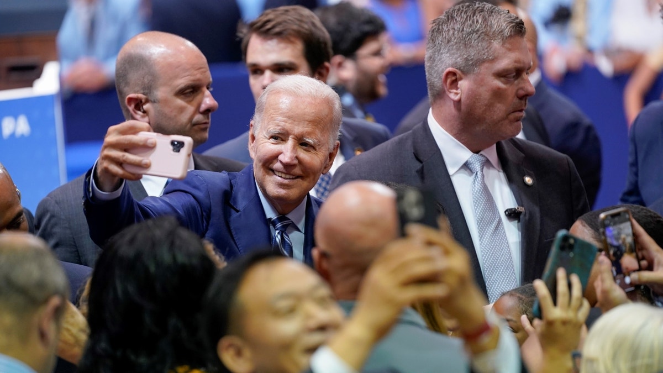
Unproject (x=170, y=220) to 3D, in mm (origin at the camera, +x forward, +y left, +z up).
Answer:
(4844, 426, -89)

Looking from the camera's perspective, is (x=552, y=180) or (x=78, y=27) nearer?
(x=552, y=180)

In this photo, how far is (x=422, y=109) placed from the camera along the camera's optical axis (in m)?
10.9

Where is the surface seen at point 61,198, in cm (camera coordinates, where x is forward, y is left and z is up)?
(753, 111, -5)

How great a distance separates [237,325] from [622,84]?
10.5 m

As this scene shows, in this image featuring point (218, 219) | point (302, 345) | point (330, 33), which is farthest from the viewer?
point (330, 33)

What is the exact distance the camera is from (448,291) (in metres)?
3.60

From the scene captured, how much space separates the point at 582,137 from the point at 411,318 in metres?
6.67

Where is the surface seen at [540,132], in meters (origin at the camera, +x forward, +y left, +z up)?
(10.11, -1.15, 0.30)

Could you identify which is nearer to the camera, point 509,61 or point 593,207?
point 509,61

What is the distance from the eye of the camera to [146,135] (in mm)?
5516

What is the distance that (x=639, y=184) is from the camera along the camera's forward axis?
9.36 m

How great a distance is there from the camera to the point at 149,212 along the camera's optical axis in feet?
20.1

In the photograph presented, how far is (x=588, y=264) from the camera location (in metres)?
4.95

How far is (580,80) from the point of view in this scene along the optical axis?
1408 centimetres

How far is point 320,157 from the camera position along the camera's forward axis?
6738mm

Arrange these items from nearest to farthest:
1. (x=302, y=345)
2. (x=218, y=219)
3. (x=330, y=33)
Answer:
(x=302, y=345) < (x=218, y=219) < (x=330, y=33)

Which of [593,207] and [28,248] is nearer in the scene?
[28,248]

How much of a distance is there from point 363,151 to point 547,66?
4.69 metres

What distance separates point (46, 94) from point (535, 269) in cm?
286

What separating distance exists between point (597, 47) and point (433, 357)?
1071cm

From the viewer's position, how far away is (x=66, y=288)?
427cm

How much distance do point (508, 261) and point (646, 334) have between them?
318 cm
